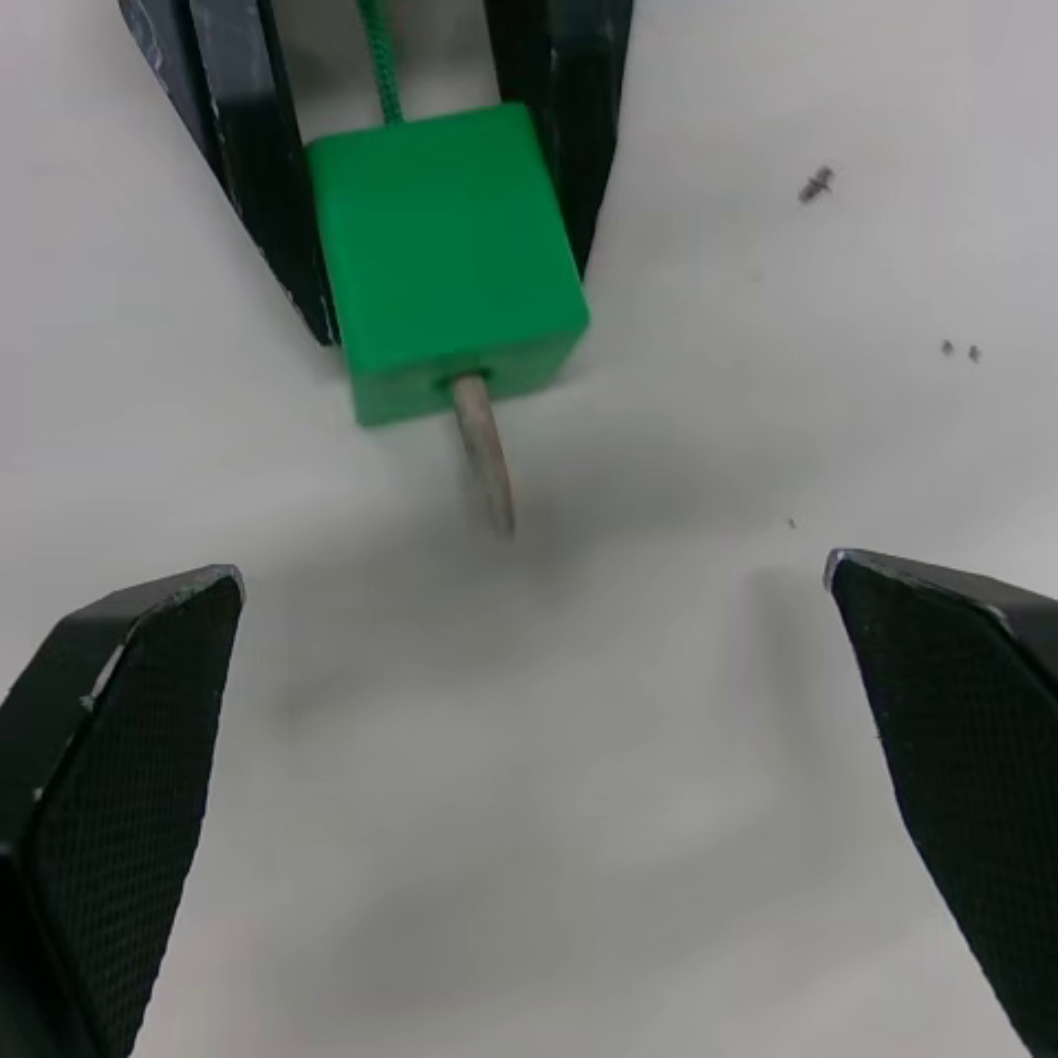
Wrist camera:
A grasp on the lime green block requires a jaw opening of about 28 millimetres.
The distance between the lens and the lime green block is 102 millimetres.
